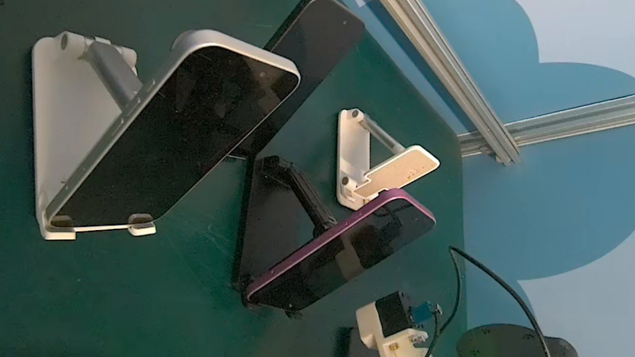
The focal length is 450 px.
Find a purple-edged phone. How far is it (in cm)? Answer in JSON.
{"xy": [393, 220], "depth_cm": 31.6}
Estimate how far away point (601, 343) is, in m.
0.673
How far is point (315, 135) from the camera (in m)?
0.483
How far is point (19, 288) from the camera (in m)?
0.241
